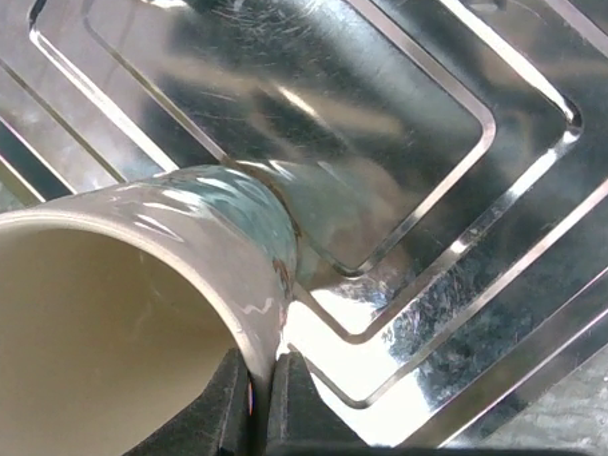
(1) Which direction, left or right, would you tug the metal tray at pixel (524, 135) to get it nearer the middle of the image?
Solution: left
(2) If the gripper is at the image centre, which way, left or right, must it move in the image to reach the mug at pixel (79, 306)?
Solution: left
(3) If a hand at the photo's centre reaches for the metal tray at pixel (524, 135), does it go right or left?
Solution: right
